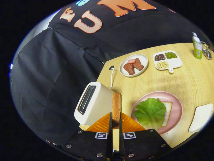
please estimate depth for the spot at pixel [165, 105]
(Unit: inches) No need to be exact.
Approximately 7 in.
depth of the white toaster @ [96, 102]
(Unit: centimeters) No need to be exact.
Roughly 26 cm.
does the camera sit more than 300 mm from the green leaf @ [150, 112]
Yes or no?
No.
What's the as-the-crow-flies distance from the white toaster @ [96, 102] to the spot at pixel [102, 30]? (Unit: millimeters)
It's about 758 mm.
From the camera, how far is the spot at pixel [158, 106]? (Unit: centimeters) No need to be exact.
20 cm from the camera.
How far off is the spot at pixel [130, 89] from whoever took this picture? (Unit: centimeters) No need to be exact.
I'd say 38 cm.
